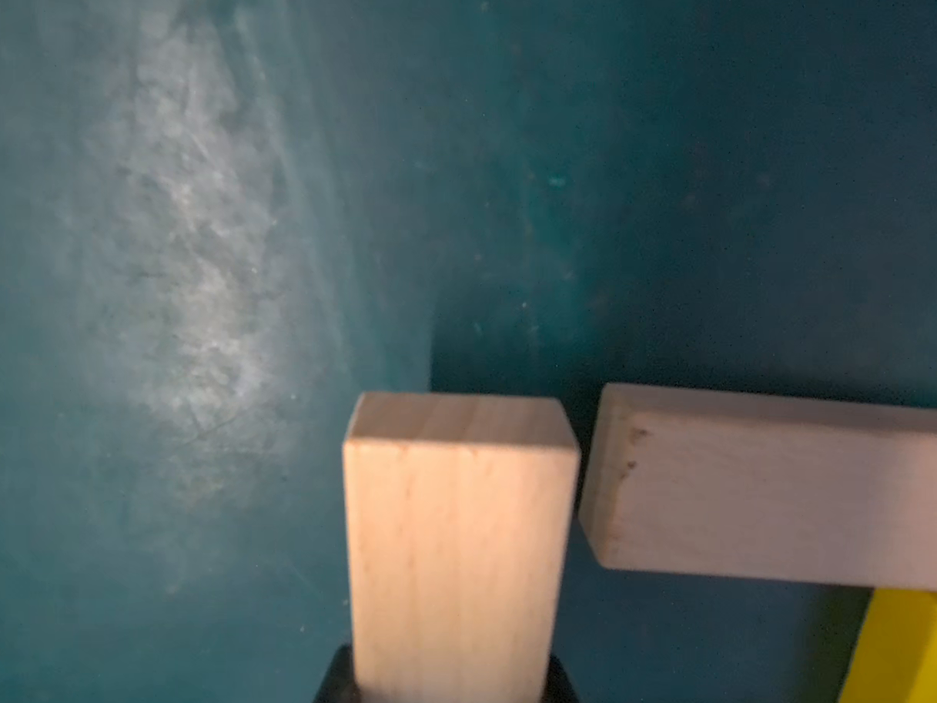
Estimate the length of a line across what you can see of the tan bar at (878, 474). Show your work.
True size ≈ 3.1 cm
Endpoints: (869, 587), (884, 406)
Size in the image = √((884 − 869)² + (587 − 406)²) = 182 px
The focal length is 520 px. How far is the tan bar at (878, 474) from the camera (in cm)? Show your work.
Depth = focal length × true size ÷ size in the image = 520 × 3.1 ÷ 182 = 8.9 cm
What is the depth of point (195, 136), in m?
0.086
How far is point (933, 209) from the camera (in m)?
0.088
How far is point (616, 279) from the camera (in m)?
0.094
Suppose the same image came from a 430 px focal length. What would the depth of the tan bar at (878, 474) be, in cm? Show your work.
Depth = focal length × true size ÷ size in the image = 430 × 3.1 ÷ 182 = 7.3 cm
